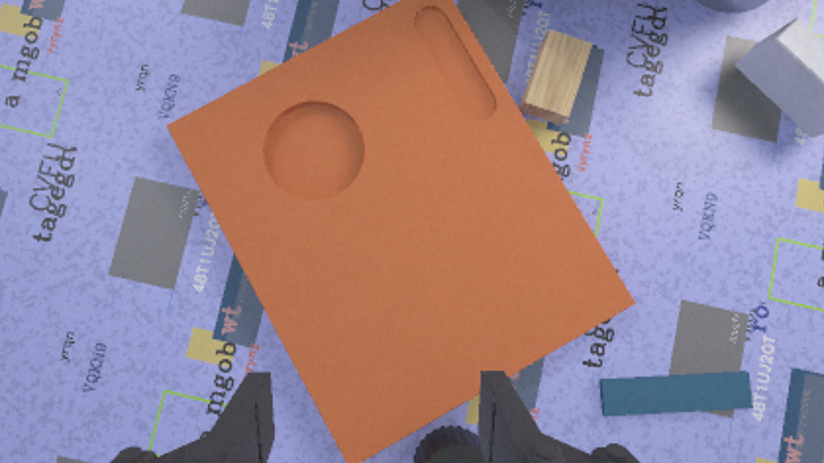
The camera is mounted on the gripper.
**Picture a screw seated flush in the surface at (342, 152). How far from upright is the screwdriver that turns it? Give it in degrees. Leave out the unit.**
0

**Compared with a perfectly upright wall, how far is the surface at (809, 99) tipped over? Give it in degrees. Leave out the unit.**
0

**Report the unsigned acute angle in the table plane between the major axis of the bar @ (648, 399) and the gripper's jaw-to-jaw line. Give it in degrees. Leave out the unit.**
3

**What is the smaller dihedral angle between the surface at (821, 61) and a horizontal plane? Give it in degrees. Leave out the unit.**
1

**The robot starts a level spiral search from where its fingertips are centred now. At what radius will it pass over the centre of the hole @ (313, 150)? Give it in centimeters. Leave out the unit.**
11.2

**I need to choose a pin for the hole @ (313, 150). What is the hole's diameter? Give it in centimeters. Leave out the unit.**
5.3

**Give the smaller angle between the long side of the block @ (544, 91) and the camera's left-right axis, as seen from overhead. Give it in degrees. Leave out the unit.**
71

